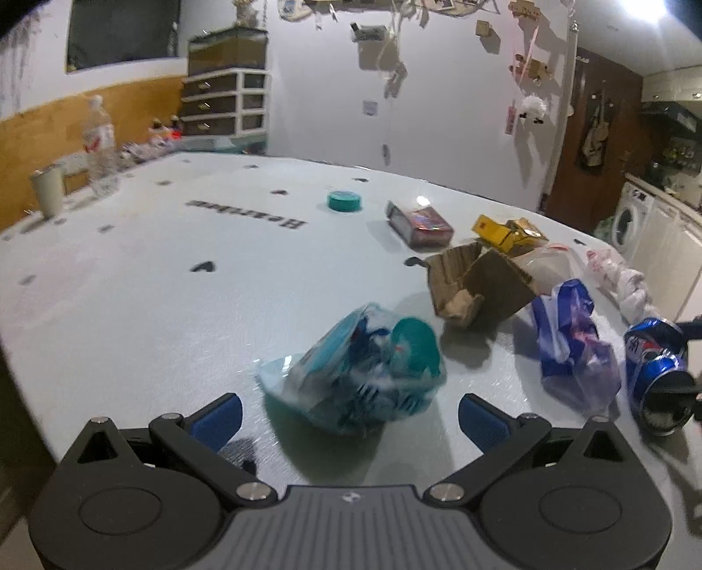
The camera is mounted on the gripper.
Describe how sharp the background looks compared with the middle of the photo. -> The background is somewhat soft and grainy, while the middle of the photo is a little clearer.
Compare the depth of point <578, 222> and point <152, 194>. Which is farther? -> point <578, 222>
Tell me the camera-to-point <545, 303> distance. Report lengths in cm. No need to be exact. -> 24 centimeters
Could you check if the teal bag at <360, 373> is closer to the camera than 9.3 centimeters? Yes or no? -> no
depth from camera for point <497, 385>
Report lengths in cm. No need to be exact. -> 21 centimeters
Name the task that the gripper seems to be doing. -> Picking up trash from a table
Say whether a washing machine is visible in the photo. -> Yes, on the right
